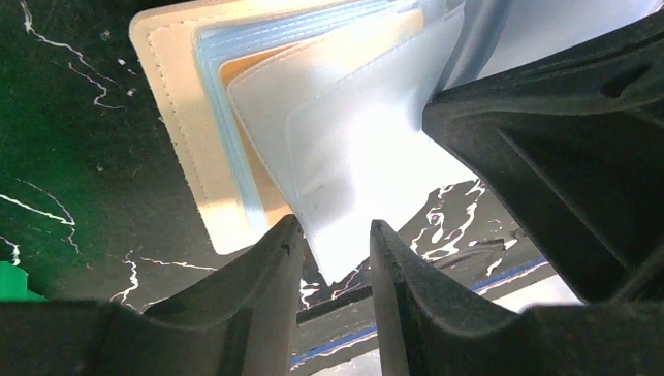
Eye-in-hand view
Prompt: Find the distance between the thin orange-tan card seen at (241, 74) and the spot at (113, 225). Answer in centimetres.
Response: 7.5

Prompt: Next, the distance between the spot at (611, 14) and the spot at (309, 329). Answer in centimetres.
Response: 25.1

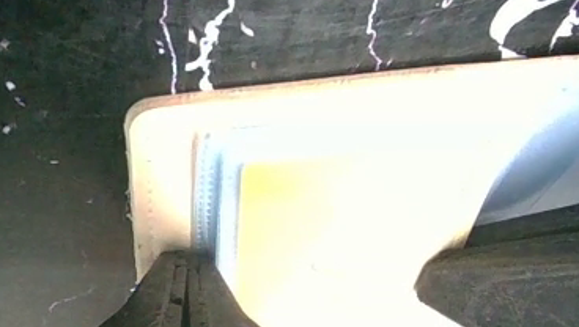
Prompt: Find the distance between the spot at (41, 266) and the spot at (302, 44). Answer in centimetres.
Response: 7.2

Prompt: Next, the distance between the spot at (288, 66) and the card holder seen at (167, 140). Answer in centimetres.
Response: 2.4

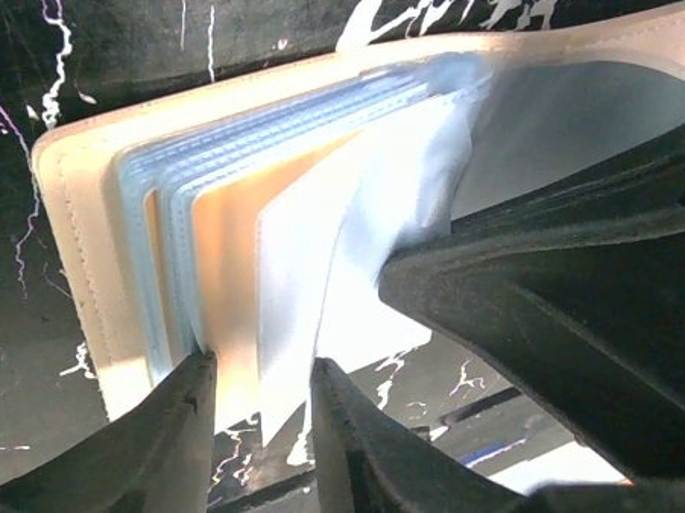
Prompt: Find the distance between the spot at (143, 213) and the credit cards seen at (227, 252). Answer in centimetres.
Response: 1.9

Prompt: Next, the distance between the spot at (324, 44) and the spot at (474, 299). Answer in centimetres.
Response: 6.5

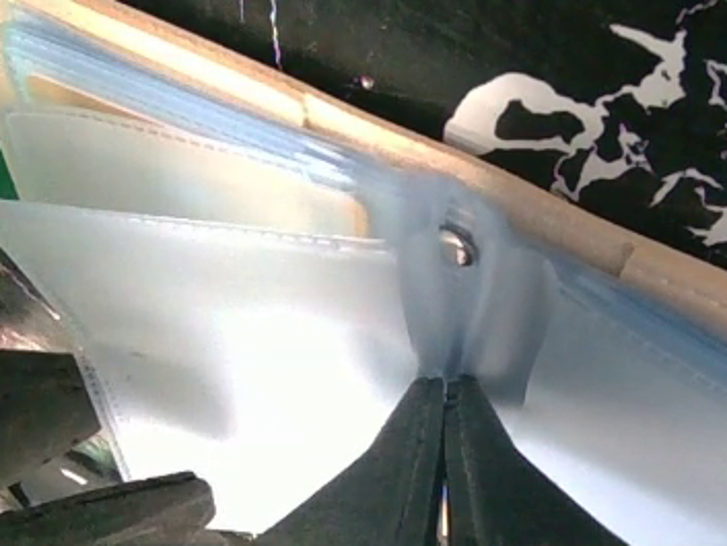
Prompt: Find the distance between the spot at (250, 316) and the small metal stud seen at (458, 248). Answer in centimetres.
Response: 4.6

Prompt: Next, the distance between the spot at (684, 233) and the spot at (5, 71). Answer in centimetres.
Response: 10.0

